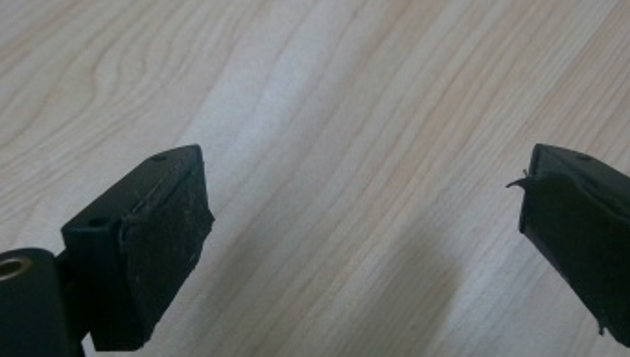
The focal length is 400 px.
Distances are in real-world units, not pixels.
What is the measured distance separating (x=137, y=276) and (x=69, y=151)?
74 mm

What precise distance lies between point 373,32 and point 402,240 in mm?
80

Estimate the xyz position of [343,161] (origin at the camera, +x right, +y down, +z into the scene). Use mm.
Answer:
(9, -6, 128)

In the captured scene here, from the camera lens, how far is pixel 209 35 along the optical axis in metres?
0.143

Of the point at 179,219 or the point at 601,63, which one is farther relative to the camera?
the point at 601,63

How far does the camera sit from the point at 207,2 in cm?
14.9

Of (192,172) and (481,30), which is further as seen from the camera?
(481,30)

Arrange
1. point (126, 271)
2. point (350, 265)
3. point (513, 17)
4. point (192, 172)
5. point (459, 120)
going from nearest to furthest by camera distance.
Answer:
point (126, 271)
point (192, 172)
point (350, 265)
point (459, 120)
point (513, 17)

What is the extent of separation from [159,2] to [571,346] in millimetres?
176

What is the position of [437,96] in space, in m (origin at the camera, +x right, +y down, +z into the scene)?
(0.044, -0.029, 0.139)

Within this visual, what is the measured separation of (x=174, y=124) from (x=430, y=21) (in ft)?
0.338

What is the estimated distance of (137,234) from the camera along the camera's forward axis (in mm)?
70

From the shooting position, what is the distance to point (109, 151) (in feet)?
0.410

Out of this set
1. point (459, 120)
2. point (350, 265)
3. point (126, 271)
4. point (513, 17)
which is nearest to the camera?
point (126, 271)

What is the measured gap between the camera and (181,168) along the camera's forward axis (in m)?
0.089

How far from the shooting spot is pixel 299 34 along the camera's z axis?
5.75 inches

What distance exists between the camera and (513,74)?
0.475 feet

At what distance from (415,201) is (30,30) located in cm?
14.2

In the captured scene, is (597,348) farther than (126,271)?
Yes

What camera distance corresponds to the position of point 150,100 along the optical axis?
0.132 meters

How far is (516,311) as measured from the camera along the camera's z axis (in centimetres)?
11.2

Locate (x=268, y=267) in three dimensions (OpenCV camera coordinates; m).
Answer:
(-0.013, 0.025, 0.114)

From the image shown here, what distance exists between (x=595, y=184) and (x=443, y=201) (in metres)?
0.053
